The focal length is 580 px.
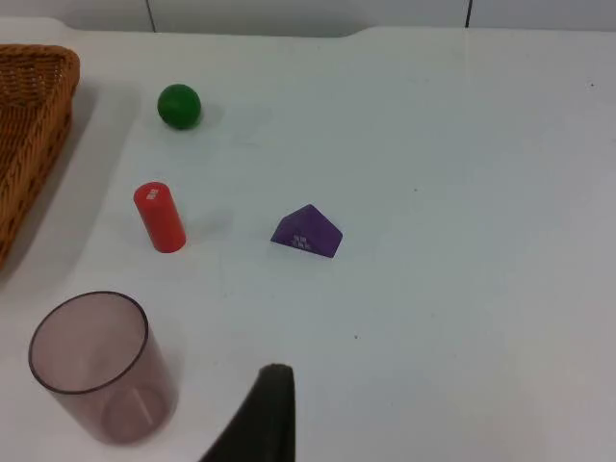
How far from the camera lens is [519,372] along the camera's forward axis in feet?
1.392

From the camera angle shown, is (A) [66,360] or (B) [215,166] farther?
(B) [215,166]

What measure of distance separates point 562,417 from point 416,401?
0.097m

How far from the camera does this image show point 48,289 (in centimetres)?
49.2

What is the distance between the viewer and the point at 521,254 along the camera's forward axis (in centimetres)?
49.4

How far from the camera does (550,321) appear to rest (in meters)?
0.451

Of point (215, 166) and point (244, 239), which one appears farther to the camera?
point (215, 166)

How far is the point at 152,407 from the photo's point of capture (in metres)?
0.385

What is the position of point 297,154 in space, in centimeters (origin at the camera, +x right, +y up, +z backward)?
(-0.9, 9.4, -59.0)

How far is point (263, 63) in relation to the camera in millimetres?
699

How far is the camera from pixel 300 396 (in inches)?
16.51

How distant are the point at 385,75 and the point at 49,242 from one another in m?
0.400

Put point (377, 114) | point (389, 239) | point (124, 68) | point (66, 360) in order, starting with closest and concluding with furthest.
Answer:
point (66, 360) → point (389, 239) → point (377, 114) → point (124, 68)

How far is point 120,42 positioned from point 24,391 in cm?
47.8

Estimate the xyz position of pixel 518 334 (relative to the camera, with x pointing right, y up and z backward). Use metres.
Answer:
(0.159, -0.065, -0.445)

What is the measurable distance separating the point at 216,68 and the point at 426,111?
253mm

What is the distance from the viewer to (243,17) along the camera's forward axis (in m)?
0.754

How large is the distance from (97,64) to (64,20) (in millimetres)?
130

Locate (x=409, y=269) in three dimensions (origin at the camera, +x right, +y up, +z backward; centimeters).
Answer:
(8.5, -1.8, -48.9)

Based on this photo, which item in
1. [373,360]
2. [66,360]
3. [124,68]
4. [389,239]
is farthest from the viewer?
[124,68]

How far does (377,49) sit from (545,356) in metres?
0.431

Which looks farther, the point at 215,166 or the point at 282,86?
the point at 282,86

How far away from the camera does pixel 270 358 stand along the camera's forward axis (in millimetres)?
440
